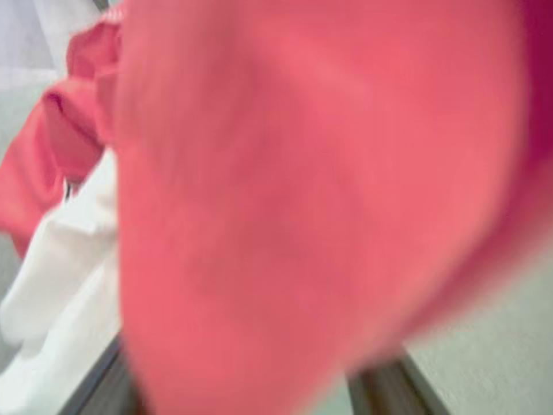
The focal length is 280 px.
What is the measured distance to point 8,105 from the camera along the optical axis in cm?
25.3

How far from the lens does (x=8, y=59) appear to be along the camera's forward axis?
0.910m

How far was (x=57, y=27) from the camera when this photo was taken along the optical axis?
1188 millimetres

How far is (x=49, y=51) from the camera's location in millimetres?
1033
